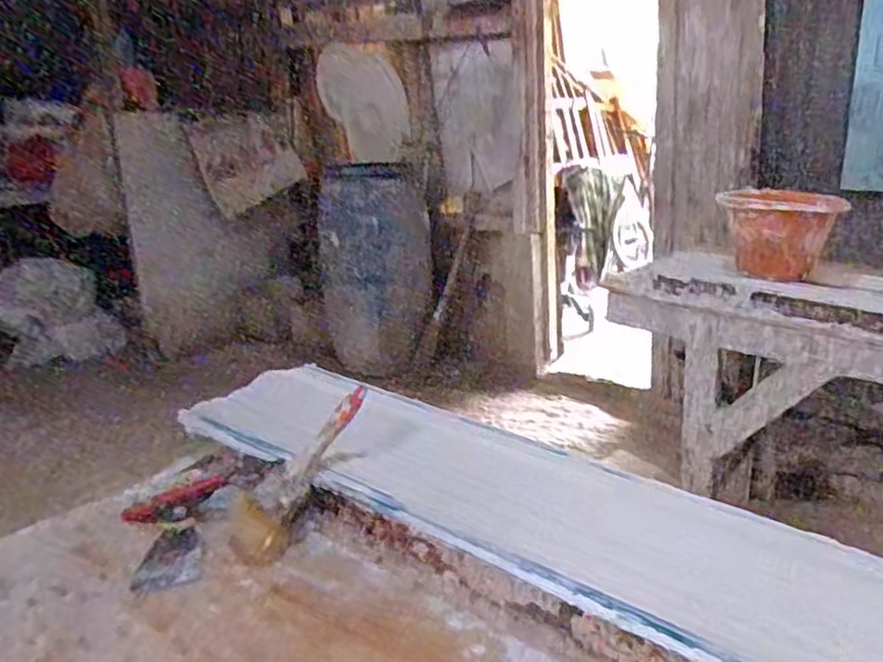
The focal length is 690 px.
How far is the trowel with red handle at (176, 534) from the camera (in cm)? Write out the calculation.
Opposite edges: (177, 484), (177, 586)
Real size parallel to the image plane ≈ 10.7 cm
Size in the image = 586 − 484 = 102 px
Distance from the camera = focal length × real size / size in the image = 690 × 10.7 / 102 = 72.4 cm
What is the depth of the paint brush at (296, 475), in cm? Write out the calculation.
Opposite edges: (366, 391), (236, 557)
Real size parallel to the image plane ≈ 22.4 cm
Size in the image = √((366 − 236)² + (557 − 391)²) = 211 px
Distance from the camera = focal length × real size / size in the image = 690 × 22.4 / 211 = 73.3 cm
